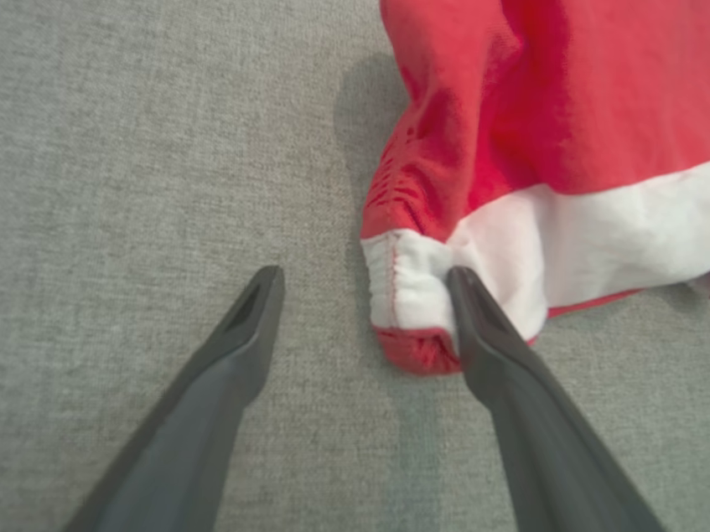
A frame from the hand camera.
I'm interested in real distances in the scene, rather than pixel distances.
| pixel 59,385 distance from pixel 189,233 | 42 mm. |
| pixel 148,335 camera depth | 89 mm. |
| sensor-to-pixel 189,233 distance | 99 mm. |
